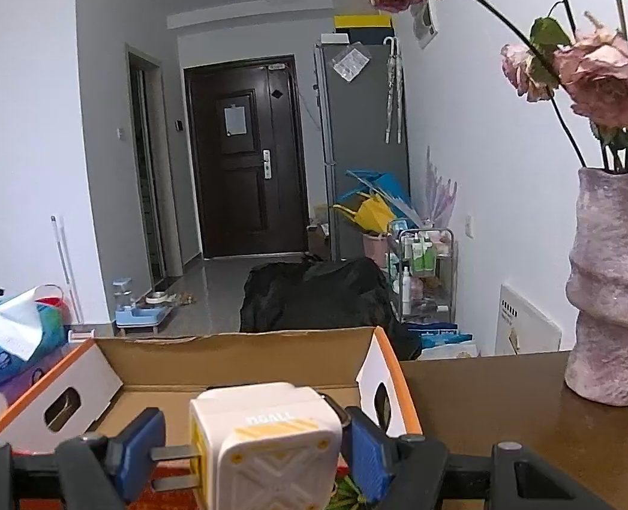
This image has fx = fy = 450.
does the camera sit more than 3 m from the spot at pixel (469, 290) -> nope
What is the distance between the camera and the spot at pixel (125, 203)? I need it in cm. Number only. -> 303.2
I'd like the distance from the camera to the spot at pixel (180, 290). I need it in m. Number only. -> 3.626
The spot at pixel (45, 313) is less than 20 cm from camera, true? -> nope
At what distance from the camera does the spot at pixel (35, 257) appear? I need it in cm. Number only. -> 252.3
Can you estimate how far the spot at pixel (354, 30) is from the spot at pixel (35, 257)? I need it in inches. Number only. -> 103.7
